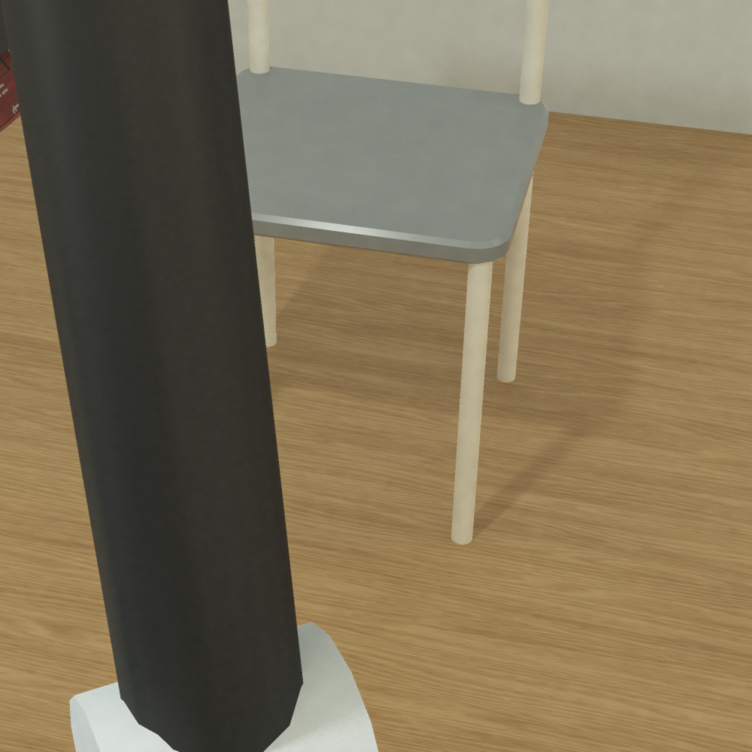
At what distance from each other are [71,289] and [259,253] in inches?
68.60

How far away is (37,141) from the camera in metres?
0.498

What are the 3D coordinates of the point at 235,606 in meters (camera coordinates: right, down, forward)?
(-0.053, 0.087, 0.563)

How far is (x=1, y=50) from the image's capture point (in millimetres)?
715

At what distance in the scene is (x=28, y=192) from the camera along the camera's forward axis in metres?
2.740

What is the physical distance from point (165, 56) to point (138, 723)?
266 mm

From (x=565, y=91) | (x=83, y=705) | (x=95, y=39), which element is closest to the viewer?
(x=95, y=39)

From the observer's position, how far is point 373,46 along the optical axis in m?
3.067

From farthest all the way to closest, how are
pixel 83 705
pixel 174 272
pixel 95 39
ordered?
pixel 83 705 > pixel 174 272 > pixel 95 39

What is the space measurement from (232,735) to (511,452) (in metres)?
1.575

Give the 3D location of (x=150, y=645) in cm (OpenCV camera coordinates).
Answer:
(-8.6, 10.3, 56.9)

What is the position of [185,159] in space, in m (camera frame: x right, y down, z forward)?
(-0.063, -0.071, 0.494)

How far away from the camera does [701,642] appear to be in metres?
1.838

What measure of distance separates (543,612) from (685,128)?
1.441 metres

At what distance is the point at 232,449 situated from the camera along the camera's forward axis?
1.775ft

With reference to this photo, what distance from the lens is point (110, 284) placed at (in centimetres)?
50.6

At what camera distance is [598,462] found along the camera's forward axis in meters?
2.123

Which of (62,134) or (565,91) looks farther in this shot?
(565,91)

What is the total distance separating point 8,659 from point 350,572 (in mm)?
438

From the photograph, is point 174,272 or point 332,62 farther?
point 332,62

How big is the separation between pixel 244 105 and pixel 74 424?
4.893ft

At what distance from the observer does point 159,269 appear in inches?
19.85
